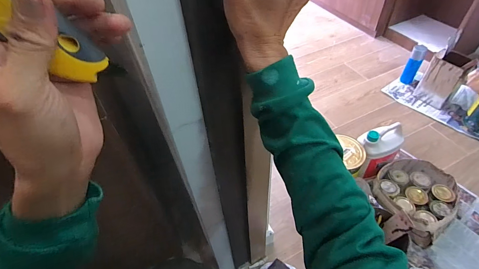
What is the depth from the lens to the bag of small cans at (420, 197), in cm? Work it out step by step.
Edge pixels: (422, 159), (422, 248)
True size across the view ≈ 33.3 cm
Apparent size = 248 - 159 = 89 px
Focal length ≈ 270 px
Distance from the camera = focal length · true size / apparent size = 270 · 33.3 / 89 = 101.0 cm
